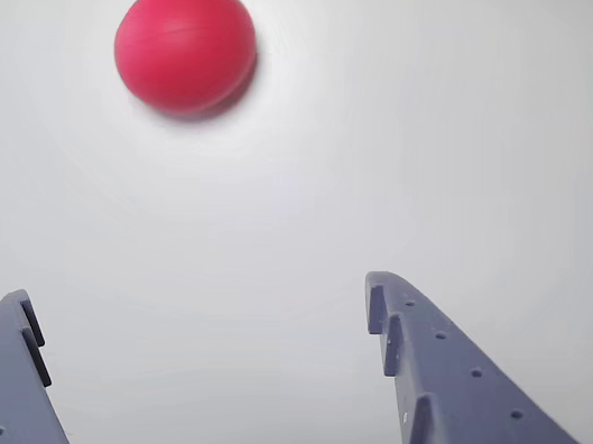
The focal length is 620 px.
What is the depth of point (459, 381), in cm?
9.2
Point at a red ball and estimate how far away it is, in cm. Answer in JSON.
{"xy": [186, 44], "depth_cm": 22.4}
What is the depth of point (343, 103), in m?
0.280
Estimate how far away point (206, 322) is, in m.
0.272
